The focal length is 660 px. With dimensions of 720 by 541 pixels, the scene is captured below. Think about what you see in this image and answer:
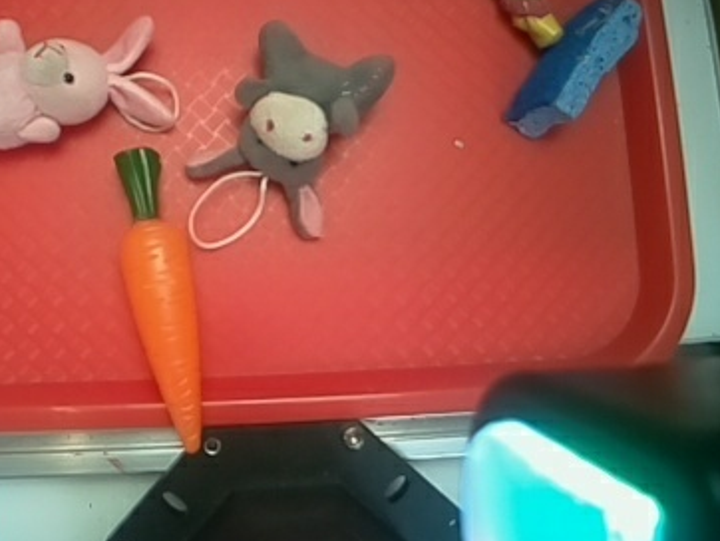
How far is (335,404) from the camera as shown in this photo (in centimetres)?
27.8

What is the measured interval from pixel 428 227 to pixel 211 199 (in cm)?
9.8

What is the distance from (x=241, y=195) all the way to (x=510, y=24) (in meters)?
0.152

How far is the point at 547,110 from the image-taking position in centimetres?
29.6

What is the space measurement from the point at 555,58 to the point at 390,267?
119 mm

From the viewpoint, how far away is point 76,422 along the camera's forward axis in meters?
0.259

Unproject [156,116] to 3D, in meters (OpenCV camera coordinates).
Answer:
(-0.087, -0.067, 0.274)

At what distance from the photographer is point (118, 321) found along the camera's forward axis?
275 millimetres

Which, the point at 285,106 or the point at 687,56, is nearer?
the point at 285,106

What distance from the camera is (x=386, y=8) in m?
0.307

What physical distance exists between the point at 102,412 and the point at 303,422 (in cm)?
8.3

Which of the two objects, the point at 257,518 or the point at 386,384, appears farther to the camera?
the point at 386,384

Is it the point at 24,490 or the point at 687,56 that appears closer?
the point at 24,490

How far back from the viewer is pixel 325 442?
274 millimetres

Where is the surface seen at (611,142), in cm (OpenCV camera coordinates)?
(11.8, -6.0, 32.6)

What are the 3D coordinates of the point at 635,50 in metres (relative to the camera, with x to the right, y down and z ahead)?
(0.129, -0.102, 0.321)

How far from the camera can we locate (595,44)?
11.75 inches

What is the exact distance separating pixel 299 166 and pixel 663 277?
17.2cm

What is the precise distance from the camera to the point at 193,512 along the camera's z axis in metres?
0.257

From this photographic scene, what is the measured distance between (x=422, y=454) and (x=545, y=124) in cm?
15.6

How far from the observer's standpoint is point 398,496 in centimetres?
27.8
